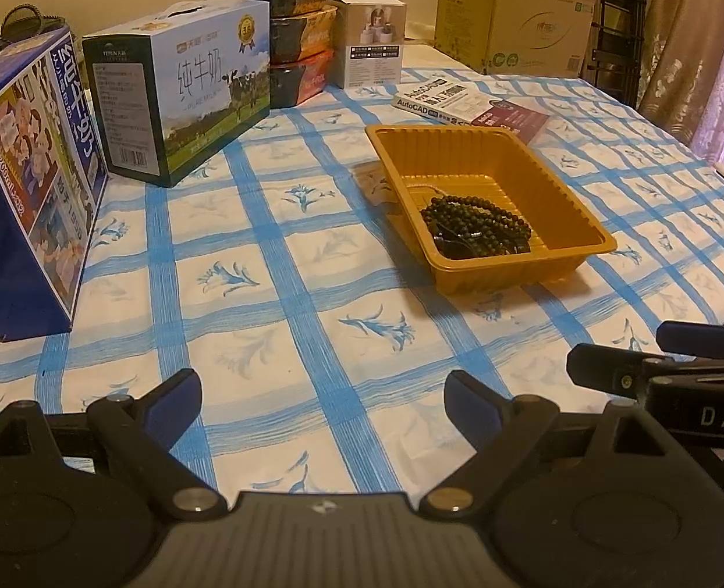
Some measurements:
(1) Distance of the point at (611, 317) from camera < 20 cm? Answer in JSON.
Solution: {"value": false}
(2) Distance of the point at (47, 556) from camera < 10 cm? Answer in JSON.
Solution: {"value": true}
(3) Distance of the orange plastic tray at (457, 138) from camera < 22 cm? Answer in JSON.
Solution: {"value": false}
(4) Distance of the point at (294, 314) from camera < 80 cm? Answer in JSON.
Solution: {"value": true}
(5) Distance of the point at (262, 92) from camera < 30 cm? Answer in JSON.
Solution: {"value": false}
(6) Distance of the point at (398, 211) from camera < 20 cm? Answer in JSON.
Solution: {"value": false}
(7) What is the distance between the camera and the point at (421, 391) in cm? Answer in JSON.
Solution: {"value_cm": 33.0}
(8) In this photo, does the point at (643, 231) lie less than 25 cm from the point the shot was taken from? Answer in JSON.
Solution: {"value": false}
